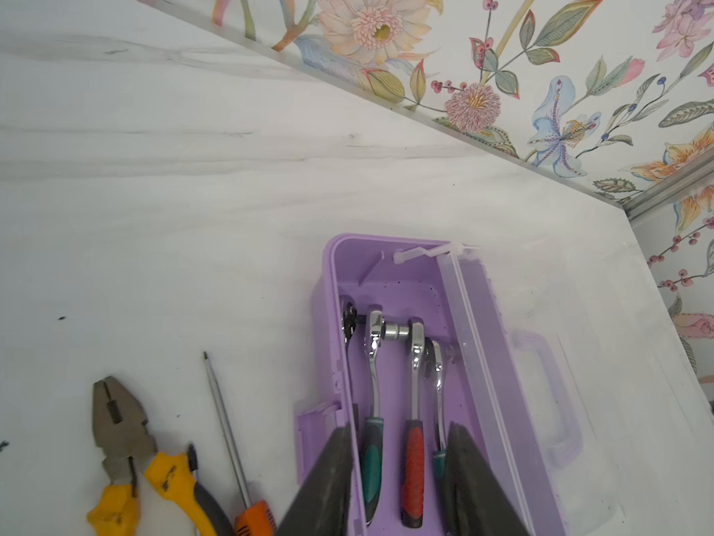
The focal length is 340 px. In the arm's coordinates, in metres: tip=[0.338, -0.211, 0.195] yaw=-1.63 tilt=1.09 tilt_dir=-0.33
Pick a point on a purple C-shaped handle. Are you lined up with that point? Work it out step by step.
Purple C-shaped handle: pixel (567, 400)
Going straight down, the gripper lands at: (273, 470)
Gap right in the image ≈ 0.312 m
Gap up in the image ≈ 0.066 m
Image right, in the arm's axes = (cos(yaw), sin(yaw)) = (cos(-1.63), sin(-1.63)) = (-0.059, -0.998)
Image up, in the arm's axes = (-sin(yaw), cos(yaw)) = (0.998, -0.059)
Move = gap right * image right + gap up * image up = 0.312 * (-0.059, -0.998) + 0.066 * (0.998, -0.059) = (0.047, -0.315) m
Goal = tip + move = (0.338, -0.211) + (0.047, -0.315) = (0.385, -0.526) m
Distance to move = sqrt(0.047^2 + (-0.315)^2) = 0.318 m
Lined up (within 0.02 m)? 0.318 >= 0.02, so no
